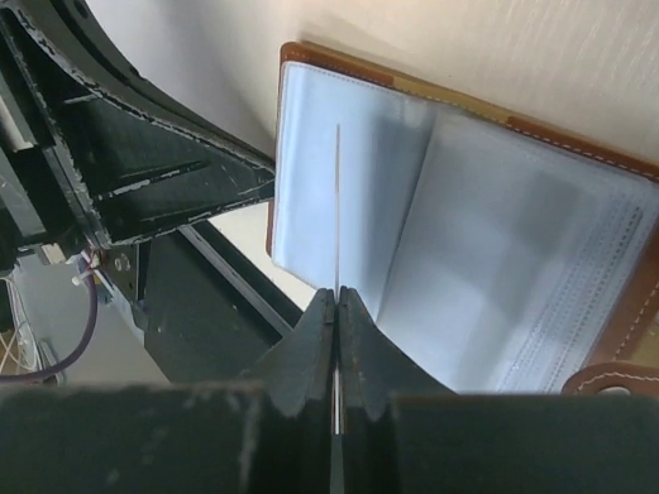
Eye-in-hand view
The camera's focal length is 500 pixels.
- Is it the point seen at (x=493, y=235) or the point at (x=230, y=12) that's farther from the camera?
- The point at (x=230, y=12)
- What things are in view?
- An open wallet-like case with brown edges, dark gripper jaws, a scuffed black mechanical part, some cables and a pale surface.
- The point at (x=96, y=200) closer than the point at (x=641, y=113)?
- No
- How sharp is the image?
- It is somewhat soft, with the closest dark parts at the bottom looking blurry.
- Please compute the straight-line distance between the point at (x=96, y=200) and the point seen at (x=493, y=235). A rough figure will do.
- About 15 centimeters
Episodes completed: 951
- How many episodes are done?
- 951 episodes
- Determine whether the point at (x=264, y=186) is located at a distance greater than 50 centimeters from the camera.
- No
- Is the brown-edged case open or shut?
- Open
